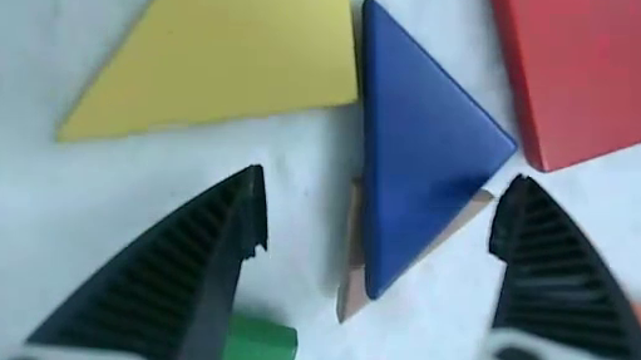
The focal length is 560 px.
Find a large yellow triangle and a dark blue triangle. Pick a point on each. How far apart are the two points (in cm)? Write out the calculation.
Large yellow triangle: pixel (245, 18), depth ≈ 12.6 cm
Dark blue triangle: pixel (422, 139), depth ≈ 12.6 cm
Difference across the image ≈ 4.8 cm
Depth difference = 12.6 - 12.6 = 0.0 cm
Straight-line distance = √(difference across the image² + depth difference²) = √(4.8² + 0.0²) = 4.8 cm
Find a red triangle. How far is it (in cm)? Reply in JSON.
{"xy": [577, 68], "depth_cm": 12.9}
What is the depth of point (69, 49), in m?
0.131
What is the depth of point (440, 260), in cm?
14.6
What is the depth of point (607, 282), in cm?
9.0
